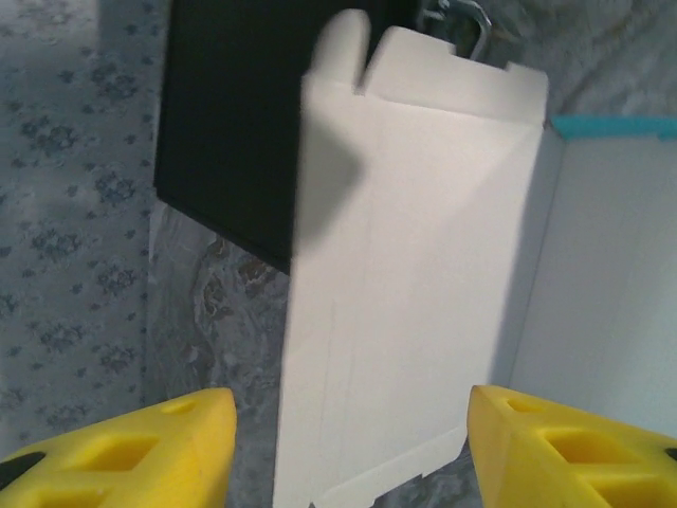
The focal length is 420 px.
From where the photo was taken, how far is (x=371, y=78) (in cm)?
14.9

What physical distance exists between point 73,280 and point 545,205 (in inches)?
19.53

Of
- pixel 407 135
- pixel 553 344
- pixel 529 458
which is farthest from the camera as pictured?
pixel 553 344

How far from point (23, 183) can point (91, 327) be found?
192 millimetres

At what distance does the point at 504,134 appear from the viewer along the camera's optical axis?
205 millimetres

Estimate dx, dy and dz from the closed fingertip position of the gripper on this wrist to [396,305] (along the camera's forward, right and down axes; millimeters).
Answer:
(103, 23, -11)

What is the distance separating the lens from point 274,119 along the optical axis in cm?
28.1

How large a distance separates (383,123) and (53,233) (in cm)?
43.7

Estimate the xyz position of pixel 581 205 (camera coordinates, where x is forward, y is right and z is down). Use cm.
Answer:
(24.3, 14.0, -2.9)

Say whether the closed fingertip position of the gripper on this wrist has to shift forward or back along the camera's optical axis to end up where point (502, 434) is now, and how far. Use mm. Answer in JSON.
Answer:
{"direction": "back", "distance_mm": 20}

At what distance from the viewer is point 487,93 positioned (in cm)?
18.8

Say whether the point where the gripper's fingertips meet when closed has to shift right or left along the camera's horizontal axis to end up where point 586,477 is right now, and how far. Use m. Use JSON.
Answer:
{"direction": "right", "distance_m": 0.032}

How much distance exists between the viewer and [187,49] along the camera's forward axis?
0.32 meters

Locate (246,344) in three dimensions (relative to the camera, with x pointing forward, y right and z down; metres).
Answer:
(0.444, -0.104, 0.096)

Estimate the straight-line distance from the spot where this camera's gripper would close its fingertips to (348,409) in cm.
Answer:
11.2

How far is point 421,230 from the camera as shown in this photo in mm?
191

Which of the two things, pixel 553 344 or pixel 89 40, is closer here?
pixel 553 344

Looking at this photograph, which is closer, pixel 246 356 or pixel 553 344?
pixel 553 344

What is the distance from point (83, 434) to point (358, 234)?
0.384 feet

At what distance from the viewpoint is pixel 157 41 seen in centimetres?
46.4

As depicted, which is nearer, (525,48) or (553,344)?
(525,48)

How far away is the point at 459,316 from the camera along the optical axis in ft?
0.76

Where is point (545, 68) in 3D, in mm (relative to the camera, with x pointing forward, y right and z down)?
(241, 118, -109)

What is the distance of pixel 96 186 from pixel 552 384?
0.49 m

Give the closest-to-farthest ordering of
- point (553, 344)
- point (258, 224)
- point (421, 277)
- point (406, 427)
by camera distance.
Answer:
point (421, 277)
point (406, 427)
point (553, 344)
point (258, 224)

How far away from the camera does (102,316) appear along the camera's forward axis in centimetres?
52.0

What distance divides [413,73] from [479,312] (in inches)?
5.62
